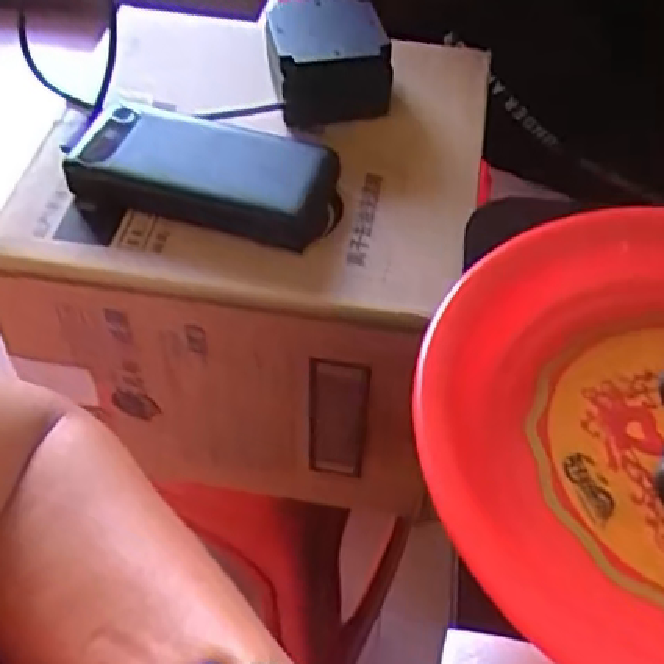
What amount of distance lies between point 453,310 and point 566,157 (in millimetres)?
580

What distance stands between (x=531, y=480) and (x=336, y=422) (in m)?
0.255

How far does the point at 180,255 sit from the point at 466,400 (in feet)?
0.770

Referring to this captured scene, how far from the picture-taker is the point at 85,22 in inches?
53.36

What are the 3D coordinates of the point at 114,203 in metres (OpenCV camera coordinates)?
(-0.131, -0.077, 0.522)

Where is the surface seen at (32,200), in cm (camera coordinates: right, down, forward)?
(-18.1, -7.9, 52.3)

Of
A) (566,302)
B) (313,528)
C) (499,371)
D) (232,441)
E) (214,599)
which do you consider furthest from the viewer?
(313,528)

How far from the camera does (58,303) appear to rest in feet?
1.645

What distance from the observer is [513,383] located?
0.344m

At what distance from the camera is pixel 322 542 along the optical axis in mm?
675

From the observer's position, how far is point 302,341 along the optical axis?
0.499 meters

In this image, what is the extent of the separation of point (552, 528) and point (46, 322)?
0.334m

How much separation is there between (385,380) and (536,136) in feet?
1.401

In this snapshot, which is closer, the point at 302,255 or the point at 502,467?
the point at 502,467

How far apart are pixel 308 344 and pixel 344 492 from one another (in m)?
0.175

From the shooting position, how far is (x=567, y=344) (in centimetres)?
36.8

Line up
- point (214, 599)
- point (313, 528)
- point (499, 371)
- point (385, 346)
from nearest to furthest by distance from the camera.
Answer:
point (214, 599) → point (499, 371) → point (385, 346) → point (313, 528)

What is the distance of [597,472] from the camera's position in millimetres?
325

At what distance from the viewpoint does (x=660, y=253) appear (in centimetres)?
39.4

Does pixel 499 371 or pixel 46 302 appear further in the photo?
pixel 46 302

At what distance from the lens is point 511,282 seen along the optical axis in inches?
14.64

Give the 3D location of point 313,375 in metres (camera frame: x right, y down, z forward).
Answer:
(-0.011, 0.026, 0.525)
